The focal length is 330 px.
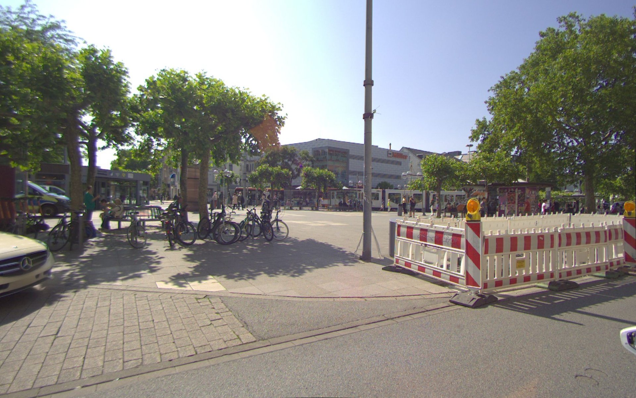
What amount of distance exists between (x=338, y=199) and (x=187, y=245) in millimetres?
33990

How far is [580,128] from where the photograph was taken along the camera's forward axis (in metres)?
29.4

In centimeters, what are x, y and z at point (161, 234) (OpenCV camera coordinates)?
(-531, 107, 1087)

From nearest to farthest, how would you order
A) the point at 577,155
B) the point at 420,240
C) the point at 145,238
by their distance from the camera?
the point at 420,240 < the point at 145,238 < the point at 577,155

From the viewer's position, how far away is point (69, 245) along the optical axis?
861 cm

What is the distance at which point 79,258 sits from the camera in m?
7.20

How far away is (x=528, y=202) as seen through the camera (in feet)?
81.9

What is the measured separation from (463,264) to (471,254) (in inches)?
9.5

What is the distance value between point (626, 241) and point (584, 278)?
2067 millimetres

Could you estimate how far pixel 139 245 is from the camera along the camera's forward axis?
29.9 ft

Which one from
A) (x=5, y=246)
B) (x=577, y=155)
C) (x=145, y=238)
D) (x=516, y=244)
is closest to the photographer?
(x=5, y=246)

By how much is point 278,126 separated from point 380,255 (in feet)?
22.3

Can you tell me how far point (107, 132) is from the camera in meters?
15.4

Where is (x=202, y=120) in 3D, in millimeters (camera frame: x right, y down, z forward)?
(-3690, -2437, 10251)

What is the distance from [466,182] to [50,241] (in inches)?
1075

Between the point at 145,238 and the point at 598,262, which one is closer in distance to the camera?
the point at 598,262

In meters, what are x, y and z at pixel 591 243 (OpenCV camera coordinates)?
(5.92, 0.89, 7.12)

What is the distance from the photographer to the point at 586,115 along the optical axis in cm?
2452

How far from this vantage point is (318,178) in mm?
41231

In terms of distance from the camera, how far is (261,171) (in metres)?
42.3

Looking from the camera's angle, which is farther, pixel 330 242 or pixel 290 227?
pixel 290 227

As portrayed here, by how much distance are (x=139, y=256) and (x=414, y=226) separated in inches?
249

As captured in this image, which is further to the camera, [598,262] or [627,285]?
[598,262]
